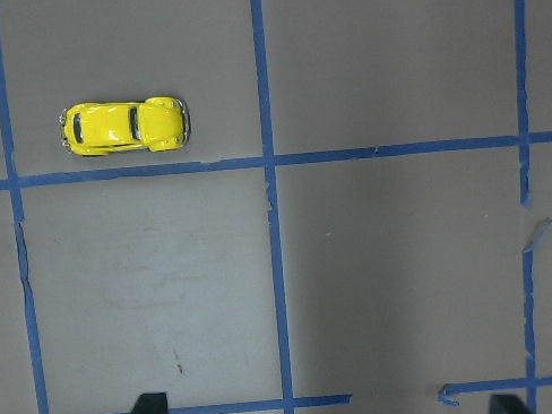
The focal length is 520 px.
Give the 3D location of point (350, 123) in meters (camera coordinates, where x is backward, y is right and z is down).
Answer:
(-0.491, 0.069, -0.078)

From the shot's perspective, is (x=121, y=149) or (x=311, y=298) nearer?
(x=121, y=149)

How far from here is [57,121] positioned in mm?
493

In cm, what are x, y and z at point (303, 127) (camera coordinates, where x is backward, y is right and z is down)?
(-49.2, 2.6, -7.5)

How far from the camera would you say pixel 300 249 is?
50.2 cm

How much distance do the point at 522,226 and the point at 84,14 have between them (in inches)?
17.89

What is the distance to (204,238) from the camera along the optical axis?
1.646 feet

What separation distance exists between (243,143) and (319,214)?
0.10 meters

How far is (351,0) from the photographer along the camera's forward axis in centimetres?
48.1

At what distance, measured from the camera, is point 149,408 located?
134 mm

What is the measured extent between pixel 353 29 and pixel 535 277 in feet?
0.96

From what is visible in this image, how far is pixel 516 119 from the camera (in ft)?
1.61

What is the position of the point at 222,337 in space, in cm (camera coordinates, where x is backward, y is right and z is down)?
(-51.0, -5.2, 12.8)

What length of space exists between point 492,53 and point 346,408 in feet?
1.21

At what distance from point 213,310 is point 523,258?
304mm

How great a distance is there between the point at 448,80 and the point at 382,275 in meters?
0.19

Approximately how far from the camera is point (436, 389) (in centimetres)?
51.5

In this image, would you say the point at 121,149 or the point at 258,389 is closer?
the point at 121,149

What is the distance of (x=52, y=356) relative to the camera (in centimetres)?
51.2

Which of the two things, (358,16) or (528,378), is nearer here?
(358,16)

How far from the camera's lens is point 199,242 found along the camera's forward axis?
0.50 m
